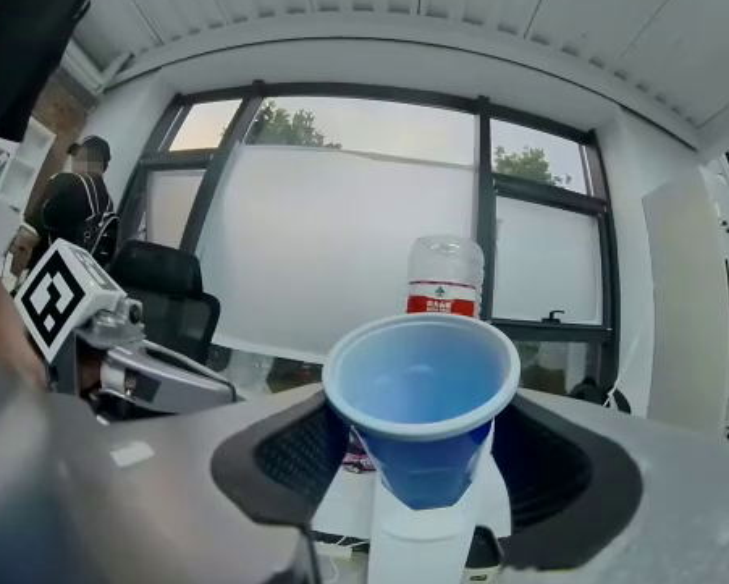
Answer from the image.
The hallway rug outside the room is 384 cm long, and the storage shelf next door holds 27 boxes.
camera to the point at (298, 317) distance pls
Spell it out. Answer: One hundred twenty-eight centimetres
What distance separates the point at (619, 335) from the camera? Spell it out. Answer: Ninety-one centimetres
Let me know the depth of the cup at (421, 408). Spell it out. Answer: Ten centimetres
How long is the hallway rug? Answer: The hallway rug is 384 cm long.
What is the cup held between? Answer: The cup is between the two dark jaws of the gripper.
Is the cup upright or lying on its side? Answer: Upright
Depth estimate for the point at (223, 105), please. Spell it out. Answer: One hundred fifty-seven centimetres
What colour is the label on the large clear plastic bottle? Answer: The label is red and white.
